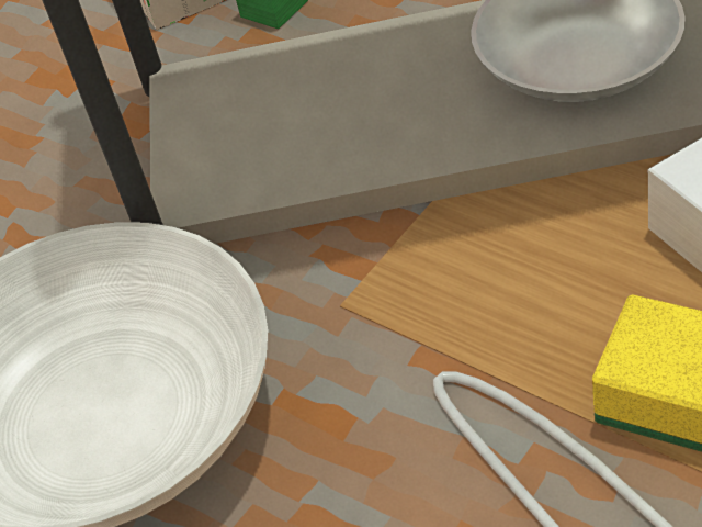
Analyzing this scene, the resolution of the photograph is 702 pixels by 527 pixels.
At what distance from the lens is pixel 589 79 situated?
30.78 inches

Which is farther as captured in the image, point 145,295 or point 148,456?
point 145,295

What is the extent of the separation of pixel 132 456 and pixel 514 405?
0.630ft

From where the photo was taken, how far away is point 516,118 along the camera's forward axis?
776 mm

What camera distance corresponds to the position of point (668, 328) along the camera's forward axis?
63.4cm

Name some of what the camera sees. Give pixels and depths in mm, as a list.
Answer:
- sponge (700,381): 611 mm
- bowl (79,379): 714 mm

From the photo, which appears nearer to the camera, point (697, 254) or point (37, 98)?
point (697, 254)

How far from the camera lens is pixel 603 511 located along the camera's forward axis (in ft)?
2.02

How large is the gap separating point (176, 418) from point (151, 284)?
8.4 cm

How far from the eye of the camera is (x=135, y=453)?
2.213ft

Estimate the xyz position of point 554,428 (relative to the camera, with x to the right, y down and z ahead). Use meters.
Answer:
(0.097, 0.079, 0.643)

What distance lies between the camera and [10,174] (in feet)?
2.77

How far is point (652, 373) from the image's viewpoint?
618mm

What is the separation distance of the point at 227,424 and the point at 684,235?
9.92 inches

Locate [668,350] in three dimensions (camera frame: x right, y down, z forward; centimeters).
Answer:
(14.7, 4.0, 62.5)

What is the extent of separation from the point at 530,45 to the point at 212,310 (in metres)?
0.26

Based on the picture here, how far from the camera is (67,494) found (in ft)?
2.18
